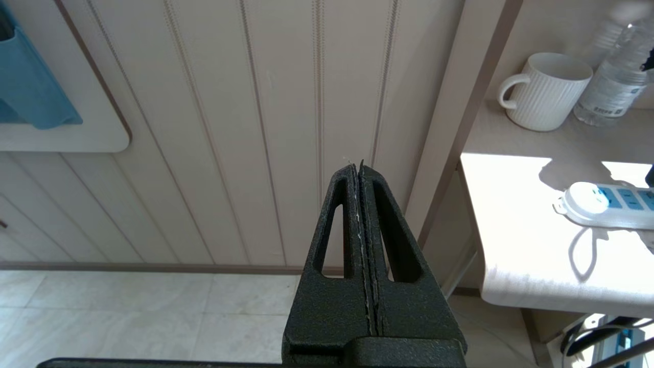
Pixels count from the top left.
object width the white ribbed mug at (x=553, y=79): 0.094 m
